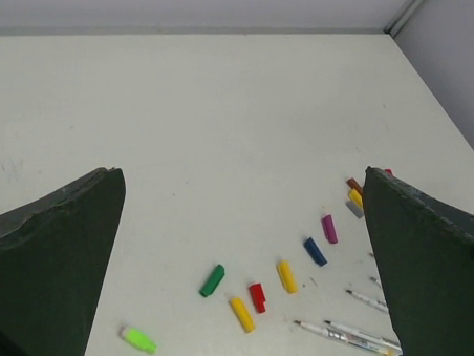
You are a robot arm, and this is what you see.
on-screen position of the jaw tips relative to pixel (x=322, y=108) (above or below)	below
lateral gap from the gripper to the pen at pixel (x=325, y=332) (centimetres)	right by 10.6
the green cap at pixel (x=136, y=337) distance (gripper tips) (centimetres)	37.1
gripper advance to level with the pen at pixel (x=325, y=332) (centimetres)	4.9
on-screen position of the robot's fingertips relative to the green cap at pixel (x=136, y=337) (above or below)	above
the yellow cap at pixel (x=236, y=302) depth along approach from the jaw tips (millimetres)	70
